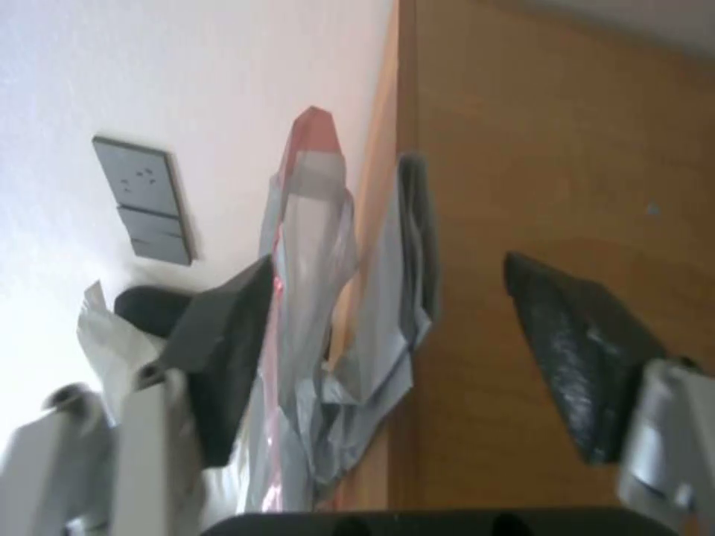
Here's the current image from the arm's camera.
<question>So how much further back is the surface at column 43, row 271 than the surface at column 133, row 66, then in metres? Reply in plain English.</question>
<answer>The depth gap between the surface at column 133, row 66 and the farther surface at column 43, row 271 is 0.257 meters.</answer>
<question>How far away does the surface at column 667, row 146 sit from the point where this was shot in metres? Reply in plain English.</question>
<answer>Seen from the camera, the surface at column 667, row 146 lies at a depth of 0.255 meters.</answer>
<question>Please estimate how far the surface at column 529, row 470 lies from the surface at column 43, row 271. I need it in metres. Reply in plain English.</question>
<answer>The real-world distance between the surface at column 529, row 470 and the surface at column 43, row 271 is approximately 0.803 meters.</answer>
